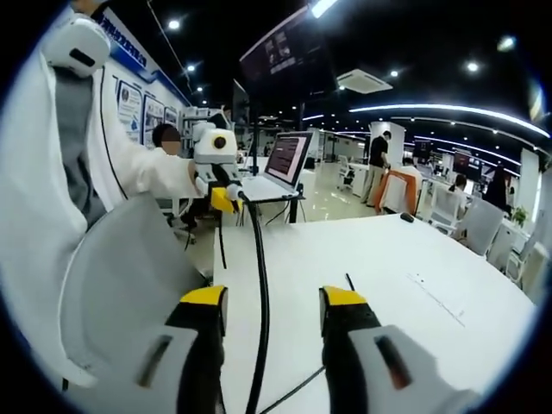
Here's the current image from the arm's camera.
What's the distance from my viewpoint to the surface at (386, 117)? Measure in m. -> 4.758 m.
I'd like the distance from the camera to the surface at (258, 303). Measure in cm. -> 37.3 cm.
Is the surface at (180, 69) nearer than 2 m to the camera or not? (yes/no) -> No.
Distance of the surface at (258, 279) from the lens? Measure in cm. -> 44.8 cm.
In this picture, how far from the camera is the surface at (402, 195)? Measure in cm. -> 214.0 cm.
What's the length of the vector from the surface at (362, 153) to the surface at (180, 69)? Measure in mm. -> 5582 mm.
